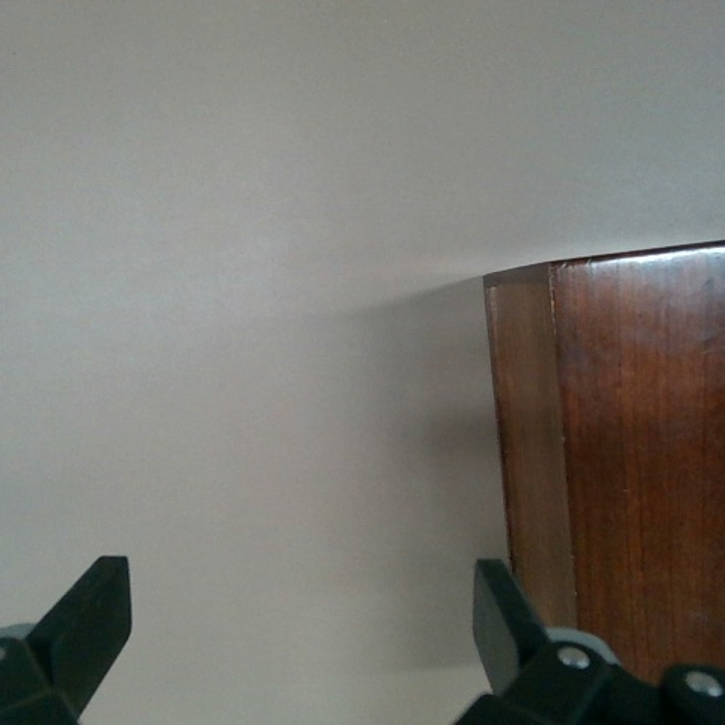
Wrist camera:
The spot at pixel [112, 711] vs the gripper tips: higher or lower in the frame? lower
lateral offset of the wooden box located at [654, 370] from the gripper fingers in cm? 21.0 right
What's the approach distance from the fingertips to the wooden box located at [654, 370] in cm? 20.9
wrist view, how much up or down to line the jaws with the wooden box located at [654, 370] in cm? 4.3 up
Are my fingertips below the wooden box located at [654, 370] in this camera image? yes
